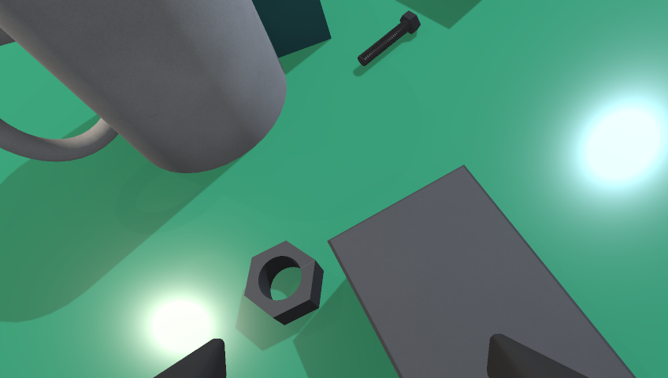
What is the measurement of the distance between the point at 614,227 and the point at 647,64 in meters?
0.079

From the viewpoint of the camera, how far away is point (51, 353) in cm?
19.0

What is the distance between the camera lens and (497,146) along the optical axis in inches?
7.43

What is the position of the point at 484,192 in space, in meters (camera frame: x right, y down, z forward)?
(0.047, 0.001, 0.141)

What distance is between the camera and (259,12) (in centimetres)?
21.6

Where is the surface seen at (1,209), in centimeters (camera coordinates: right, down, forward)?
(-17.4, 1.1, 23.6)

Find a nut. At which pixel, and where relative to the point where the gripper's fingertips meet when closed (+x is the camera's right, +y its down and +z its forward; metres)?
(271, 268), offset (-0.030, -0.007, 0.074)

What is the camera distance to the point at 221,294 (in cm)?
18.5

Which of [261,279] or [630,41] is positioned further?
[630,41]

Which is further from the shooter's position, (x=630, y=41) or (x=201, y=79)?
(x=630, y=41)

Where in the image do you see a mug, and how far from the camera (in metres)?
[153, 76], 0.163 metres

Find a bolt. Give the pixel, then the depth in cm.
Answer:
(391, 37), 22.1 cm

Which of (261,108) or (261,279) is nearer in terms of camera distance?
(261,279)

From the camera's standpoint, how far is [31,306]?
203 millimetres

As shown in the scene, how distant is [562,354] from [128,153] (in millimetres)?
213

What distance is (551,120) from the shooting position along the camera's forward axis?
18.9 cm

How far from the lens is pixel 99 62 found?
0.153m

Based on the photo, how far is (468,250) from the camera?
5.24 inches

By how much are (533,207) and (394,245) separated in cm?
6.8

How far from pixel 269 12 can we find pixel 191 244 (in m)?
0.115
